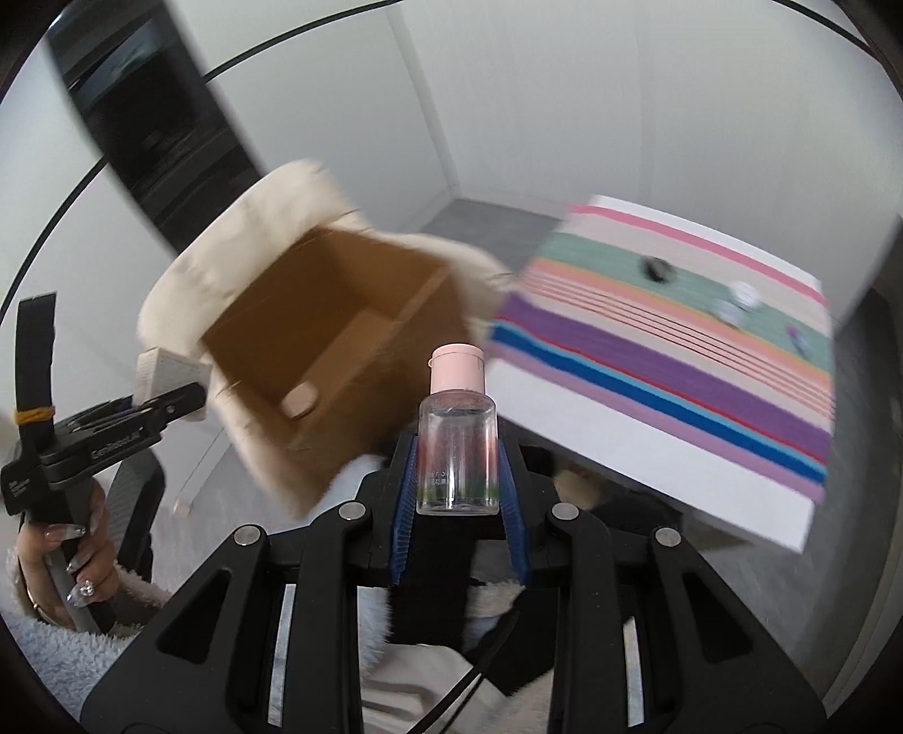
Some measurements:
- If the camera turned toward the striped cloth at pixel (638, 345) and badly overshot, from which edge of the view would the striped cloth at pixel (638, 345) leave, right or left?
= left
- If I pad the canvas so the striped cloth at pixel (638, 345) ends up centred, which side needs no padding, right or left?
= left
